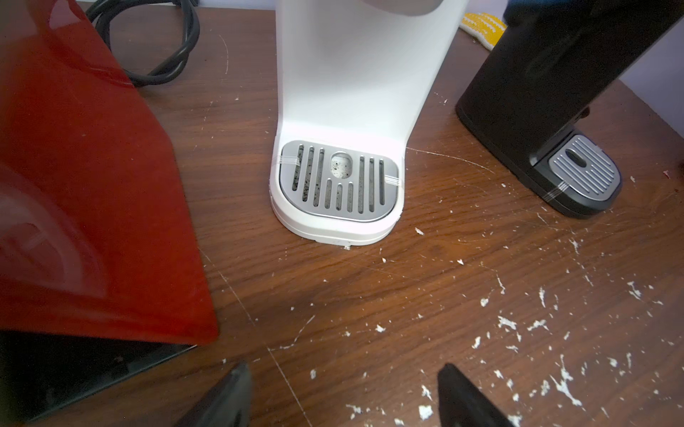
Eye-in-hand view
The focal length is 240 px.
Need depth of the black coffee machine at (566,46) from the camera.
1. 0.09 m
2. 0.14 m
3. 0.22 m
3. 0.22 m

Move the jaws to point at the black coffee machine: how far each way?
1. left by 0.20 m, up by 0.12 m
2. right by 0.20 m, down by 0.12 m
3. right by 0.20 m, up by 0.12 m
4. left by 0.20 m, down by 0.12 m
3. right by 0.20 m, up by 0.12 m

